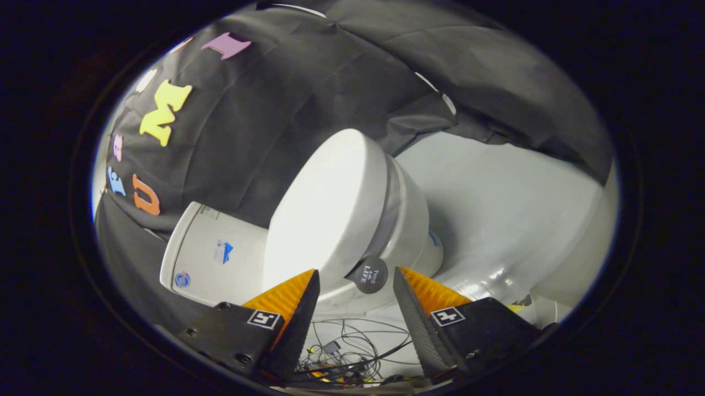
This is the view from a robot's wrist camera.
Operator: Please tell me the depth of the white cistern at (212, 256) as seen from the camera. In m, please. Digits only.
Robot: 0.374
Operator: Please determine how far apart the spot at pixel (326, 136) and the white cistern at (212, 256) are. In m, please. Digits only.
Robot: 0.818
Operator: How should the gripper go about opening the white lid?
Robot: Grip the round dark tab at the lid's edge and raise it slowly, without letting it slam.
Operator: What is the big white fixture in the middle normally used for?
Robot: Going to the bathroom
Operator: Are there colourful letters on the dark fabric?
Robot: Yes, several colourful letters are on the dark fabric.
